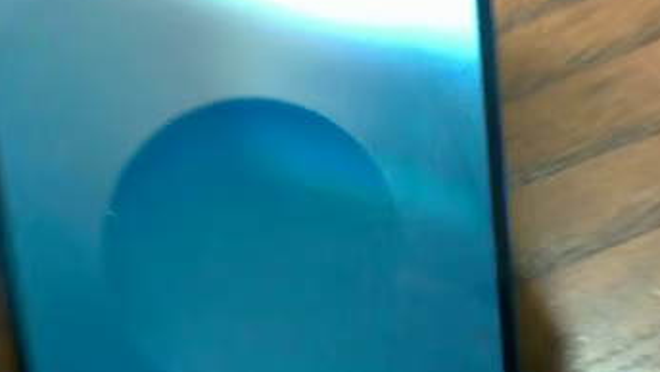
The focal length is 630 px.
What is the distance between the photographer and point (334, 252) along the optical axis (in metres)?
0.094

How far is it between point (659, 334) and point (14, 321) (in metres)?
0.107

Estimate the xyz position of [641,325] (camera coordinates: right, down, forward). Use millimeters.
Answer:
(53, 24, 106)

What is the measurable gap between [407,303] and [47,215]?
0.056 meters

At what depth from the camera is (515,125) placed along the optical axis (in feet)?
0.337

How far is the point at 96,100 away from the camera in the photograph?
9.1cm

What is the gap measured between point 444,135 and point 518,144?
0.052 feet

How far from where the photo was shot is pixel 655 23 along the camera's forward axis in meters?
0.103

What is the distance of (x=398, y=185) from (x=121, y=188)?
0.135ft

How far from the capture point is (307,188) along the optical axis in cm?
9.3

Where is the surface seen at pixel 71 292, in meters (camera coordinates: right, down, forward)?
(-0.039, 0.016, 0.092)

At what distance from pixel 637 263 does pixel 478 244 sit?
0.030 metres

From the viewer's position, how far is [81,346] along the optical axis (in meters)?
0.093

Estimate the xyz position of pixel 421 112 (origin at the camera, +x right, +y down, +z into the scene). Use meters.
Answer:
(0.013, -0.011, 0.094)

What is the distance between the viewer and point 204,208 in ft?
0.303

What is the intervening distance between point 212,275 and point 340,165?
0.025 m

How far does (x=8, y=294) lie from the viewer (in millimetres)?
97

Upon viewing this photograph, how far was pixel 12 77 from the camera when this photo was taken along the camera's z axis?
0.296ft
